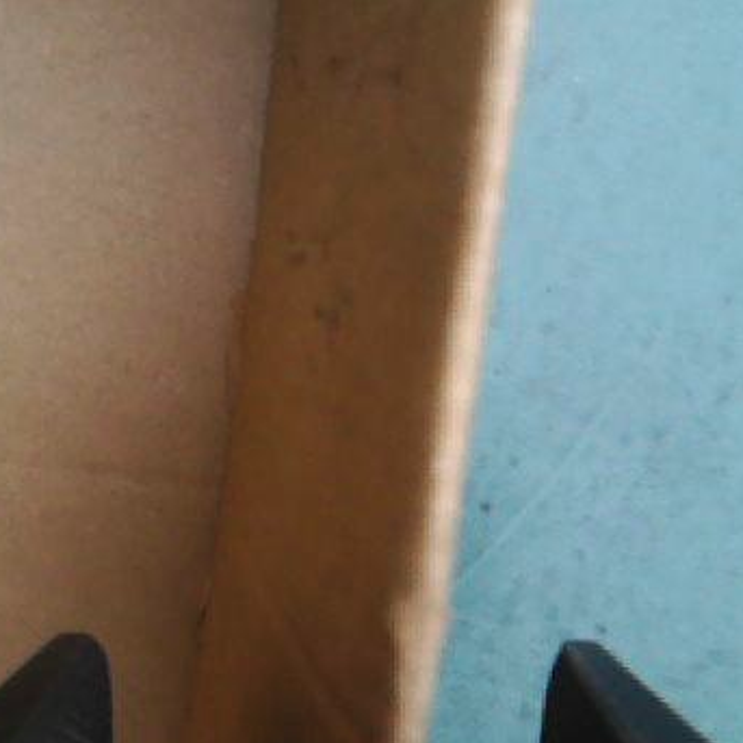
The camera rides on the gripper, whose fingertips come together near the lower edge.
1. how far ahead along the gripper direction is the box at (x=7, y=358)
6.7 cm.
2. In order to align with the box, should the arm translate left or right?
Left.
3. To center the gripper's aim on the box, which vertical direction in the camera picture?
Up.
